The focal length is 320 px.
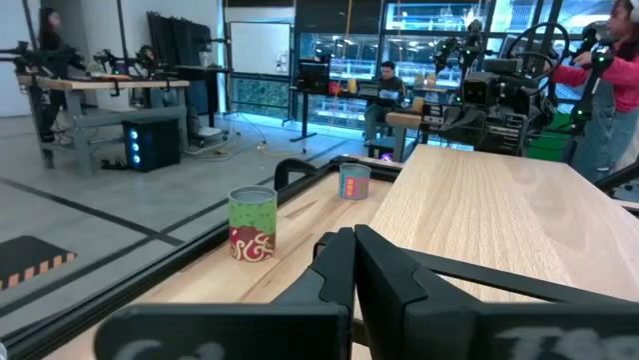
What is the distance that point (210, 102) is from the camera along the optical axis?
4.22 metres

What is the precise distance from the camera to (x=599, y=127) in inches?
69.35

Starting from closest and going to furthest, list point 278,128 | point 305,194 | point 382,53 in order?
point 305,194
point 382,53
point 278,128

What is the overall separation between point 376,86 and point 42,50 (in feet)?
11.06

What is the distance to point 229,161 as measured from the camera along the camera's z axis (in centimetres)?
362.2

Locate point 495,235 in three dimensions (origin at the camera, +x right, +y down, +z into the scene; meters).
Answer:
(0.114, 0.034, 0.212)

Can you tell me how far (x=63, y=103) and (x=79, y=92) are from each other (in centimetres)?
37.5

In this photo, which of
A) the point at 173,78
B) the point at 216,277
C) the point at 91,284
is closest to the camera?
the point at 216,277

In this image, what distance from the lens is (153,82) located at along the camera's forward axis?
3178mm

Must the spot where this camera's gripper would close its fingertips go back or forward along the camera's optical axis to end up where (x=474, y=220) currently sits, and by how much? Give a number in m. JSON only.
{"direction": "forward", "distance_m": 0.123}

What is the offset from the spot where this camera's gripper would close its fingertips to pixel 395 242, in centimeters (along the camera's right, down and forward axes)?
(3.4, 1.7, 8.8)

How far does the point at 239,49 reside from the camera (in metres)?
5.25

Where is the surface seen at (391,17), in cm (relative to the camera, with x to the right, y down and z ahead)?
(96.8, -232.1, 450.8)

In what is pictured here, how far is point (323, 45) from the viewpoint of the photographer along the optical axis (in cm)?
478.5

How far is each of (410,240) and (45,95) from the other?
12.795ft

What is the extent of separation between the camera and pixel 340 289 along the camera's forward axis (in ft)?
0.21

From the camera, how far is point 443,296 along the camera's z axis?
61 millimetres

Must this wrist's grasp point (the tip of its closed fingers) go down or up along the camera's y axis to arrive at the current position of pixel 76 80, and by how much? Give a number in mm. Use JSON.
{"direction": "up", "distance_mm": 902}

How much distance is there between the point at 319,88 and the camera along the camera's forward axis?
4.34 meters

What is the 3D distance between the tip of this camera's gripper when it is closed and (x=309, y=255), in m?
0.35

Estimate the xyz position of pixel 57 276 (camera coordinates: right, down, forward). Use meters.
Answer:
(-1.343, 0.471, 1.619)

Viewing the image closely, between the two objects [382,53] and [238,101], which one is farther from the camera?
[238,101]

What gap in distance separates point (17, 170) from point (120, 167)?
33.43 inches

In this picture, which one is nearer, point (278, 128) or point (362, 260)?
point (362, 260)

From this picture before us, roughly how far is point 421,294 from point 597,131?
7.540ft

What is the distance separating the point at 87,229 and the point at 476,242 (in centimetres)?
248.0

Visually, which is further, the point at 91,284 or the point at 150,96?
the point at 150,96
